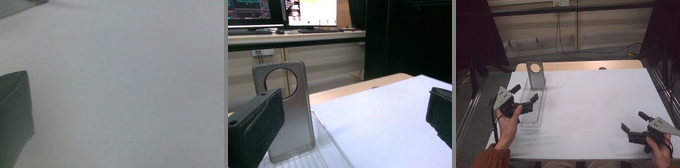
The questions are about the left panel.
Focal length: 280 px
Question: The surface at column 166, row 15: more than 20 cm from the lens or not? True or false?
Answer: True

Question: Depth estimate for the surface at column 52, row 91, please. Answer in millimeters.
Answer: ~268 mm

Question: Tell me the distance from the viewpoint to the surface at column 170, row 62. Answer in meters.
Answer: ~0.289 m

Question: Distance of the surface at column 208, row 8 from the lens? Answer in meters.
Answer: ~0.408 m

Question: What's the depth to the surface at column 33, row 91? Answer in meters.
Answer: ~0.272 m

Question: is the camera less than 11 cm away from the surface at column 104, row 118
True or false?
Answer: False

